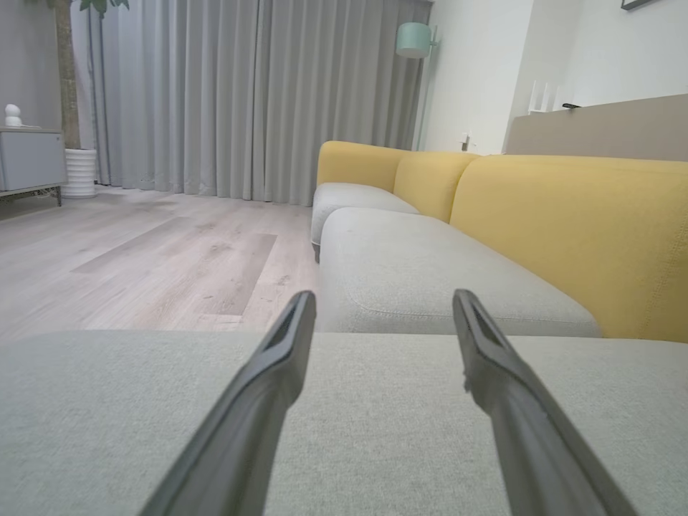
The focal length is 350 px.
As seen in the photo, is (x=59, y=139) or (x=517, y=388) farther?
(x=59, y=139)

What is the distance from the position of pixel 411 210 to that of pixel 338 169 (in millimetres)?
1123

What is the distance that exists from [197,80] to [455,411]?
12.311ft

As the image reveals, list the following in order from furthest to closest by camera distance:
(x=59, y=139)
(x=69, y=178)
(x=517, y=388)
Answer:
1. (x=69, y=178)
2. (x=59, y=139)
3. (x=517, y=388)

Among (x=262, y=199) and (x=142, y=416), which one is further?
(x=262, y=199)

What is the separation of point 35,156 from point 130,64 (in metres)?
1.495

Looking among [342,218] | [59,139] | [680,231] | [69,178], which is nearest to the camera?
[680,231]

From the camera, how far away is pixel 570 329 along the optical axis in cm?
63.9

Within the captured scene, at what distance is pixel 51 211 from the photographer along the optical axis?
93.46 inches

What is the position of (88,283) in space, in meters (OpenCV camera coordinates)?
(-0.950, 0.096, 1.382)

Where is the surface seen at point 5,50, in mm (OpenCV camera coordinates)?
(-2096, -1287, 2294)

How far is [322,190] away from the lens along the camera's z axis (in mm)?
2320

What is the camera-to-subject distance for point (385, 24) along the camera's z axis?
3.302 metres

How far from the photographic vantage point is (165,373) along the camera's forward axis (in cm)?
33.6

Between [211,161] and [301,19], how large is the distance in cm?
152.6

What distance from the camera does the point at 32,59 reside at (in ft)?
8.237

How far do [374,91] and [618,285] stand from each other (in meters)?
3.250

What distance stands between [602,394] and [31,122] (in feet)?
11.300

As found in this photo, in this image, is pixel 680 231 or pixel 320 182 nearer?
pixel 680 231

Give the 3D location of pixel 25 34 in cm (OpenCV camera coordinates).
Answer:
(-208.4, -146.4, 242.7)

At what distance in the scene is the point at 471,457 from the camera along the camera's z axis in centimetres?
24.7

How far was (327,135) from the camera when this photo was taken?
352.6 cm

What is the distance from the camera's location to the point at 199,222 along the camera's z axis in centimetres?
250.1
